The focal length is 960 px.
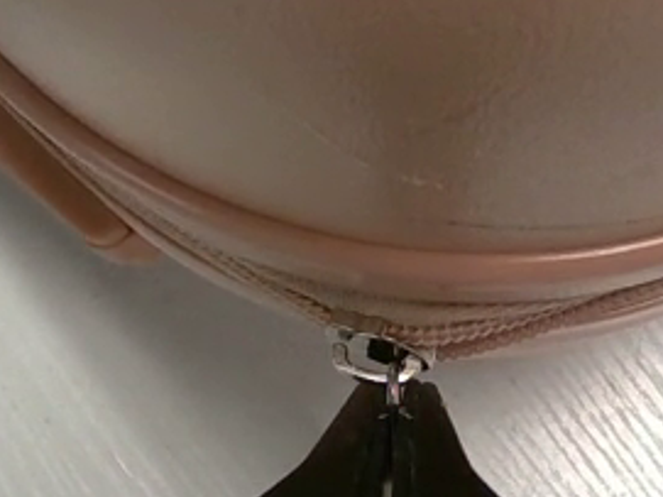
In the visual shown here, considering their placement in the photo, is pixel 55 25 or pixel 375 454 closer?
pixel 55 25

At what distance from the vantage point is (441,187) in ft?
0.289

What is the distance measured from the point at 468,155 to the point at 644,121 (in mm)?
15

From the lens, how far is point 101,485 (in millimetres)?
239

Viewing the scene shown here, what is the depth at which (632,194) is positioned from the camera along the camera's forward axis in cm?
8.9

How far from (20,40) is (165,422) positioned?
16.2 centimetres

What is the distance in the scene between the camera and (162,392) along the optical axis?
0.243m

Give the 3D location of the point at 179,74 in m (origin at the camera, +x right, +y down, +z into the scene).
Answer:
(-0.013, -0.015, 0.085)

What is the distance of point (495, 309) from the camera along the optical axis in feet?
0.355

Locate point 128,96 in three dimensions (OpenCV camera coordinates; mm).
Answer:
(-18, -14, 91)

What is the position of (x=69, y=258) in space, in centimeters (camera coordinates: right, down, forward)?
(-6.6, 0.3, 25.5)

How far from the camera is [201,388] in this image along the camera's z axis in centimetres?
24.2

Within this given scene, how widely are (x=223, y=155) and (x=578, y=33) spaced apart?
0.037m

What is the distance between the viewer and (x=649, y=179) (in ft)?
0.287

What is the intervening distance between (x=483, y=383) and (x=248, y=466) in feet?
0.200

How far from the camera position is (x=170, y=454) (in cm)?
23.9

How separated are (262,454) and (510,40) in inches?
7.04

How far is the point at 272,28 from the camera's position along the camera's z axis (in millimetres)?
76
